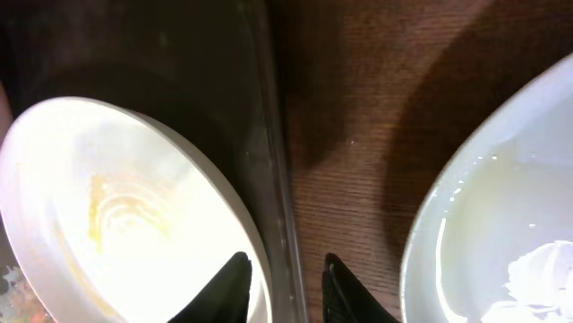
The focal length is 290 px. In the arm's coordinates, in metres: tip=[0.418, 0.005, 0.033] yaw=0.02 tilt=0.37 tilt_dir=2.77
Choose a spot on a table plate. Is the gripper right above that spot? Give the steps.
Table plate: at (501, 225)
Going straight down, the gripper lands at: (313, 214)
Gap right in the image ≈ 0.068 m
Gap up in the image ≈ 0.012 m (measured in the arm's xy plane; from this camera angle, the point appears below the landing spot)
Image right, in the arm's axes = (cos(yaw), sin(yaw)) = (cos(0.02), sin(0.02)) = (1.000, 0.020)
Image up, in the arm's axes = (-sin(yaw), cos(yaw)) = (-0.020, 1.000)
Move = gap right × image right + gap up × image up = 0.068 × (1.000, 0.020) + 0.012 × (-0.020, 1.000) = (0.068, 0.013) m
New position = tip + move = (0.418, 0.005) + (0.068, 0.013) = (0.486, 0.018) m
Length of the move = √(0.068² + 0.013²) = 0.069 m
Lined up (within 0.02 m)? 0.069 ≥ 0.02, so no
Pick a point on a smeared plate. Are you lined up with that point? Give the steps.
Smeared plate: at (117, 215)
Going straight down, the gripper lands at: (313, 214)
Gap right in the image ≈ -0.114 m
Gap up in the image ≈ -0.019 m
Image right, in the arm's axes = (cos(yaw), sin(yaw)) = (cos(0.02), sin(0.02)) = (1.000, 0.020)
Image up, in the arm's axes = (-sin(yaw), cos(yaw)) = (-0.020, 1.000)
Move = gap right × image right + gap up × image up = -0.114 × (1.000, 0.020) + (-0.019) × (-0.020, 1.000) = (-0.114, -0.021) m
New position = tip + move = (0.418, 0.005) + (-0.114, -0.021) = (0.304, -0.016) m
Length of the move = √((-0.114)² + (-0.021)²) = 0.116 m
Lined up (within 0.02 m)? 0.116 ≥ 0.02, so no
